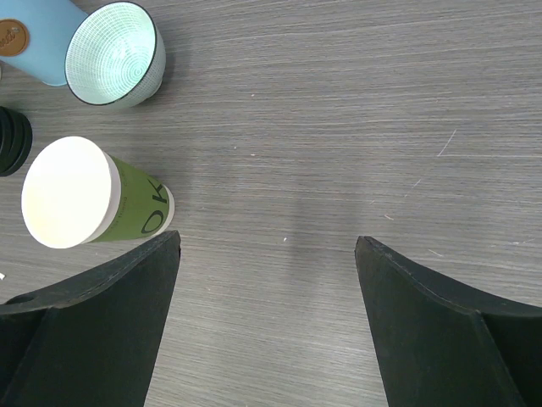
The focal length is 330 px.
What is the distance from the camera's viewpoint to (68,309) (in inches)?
2.70

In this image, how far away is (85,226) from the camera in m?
0.248

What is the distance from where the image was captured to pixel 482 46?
0.946 ft

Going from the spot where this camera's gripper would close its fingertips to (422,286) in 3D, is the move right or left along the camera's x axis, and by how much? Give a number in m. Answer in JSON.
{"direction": "right", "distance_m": 0.042}

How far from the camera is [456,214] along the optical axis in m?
0.275

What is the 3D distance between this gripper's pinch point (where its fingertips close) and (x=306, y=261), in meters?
0.163

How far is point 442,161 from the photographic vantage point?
0.284 metres

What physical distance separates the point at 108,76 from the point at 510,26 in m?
0.400

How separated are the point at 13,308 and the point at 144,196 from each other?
24.2cm

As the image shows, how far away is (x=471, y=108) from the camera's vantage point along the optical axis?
11.17 inches

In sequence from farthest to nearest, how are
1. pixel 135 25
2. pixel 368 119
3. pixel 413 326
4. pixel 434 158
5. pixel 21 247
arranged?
pixel 21 247 → pixel 135 25 → pixel 368 119 → pixel 434 158 → pixel 413 326

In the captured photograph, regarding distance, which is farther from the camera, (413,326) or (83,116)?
(83,116)

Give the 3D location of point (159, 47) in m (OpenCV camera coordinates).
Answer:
(-0.111, -0.152, 0.323)

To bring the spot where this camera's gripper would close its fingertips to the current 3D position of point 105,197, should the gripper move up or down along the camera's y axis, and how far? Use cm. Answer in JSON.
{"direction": "up", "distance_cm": 2.2}

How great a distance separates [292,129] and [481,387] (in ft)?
0.935

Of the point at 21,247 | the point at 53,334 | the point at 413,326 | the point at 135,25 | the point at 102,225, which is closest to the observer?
the point at 53,334

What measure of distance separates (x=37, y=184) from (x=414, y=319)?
11.50 inches

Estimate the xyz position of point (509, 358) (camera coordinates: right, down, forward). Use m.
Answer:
(0.040, 0.026, 0.055)

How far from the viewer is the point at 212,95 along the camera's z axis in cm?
35.8

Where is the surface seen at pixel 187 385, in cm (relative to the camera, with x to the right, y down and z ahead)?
(-8.2, 17.7, 32.0)

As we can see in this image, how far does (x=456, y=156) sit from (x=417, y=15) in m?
0.140

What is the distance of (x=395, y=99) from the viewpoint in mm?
303

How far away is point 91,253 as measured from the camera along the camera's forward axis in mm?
374

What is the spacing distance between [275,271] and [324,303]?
0.053m

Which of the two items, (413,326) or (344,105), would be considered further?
(344,105)

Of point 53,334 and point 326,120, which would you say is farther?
point 326,120

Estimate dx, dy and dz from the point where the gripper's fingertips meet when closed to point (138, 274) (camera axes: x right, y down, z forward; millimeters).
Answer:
(-39, 4, -45)
